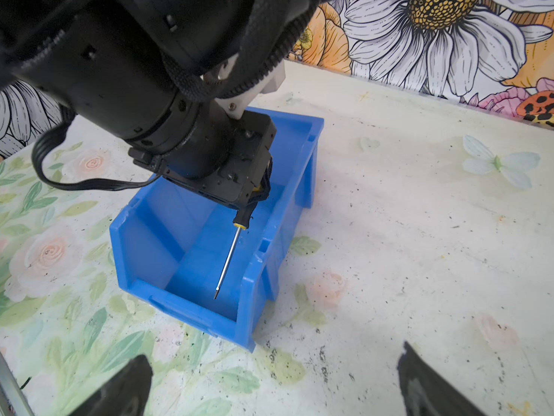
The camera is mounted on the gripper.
Distance from camera: which is greater, the spot seen at x=428, y=219 or the bin seen at x=144, y=250?
the spot seen at x=428, y=219
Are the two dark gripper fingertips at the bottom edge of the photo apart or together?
Apart, so open
How much is the distance from the spot seen at x=428, y=219 to the surface at x=457, y=80?
31.3 centimetres
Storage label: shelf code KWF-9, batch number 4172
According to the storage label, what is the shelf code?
The shelf code is KWF-9.
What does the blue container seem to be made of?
Plastic
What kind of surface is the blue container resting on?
It rests on a pale surface with a floral and leaf pattern.
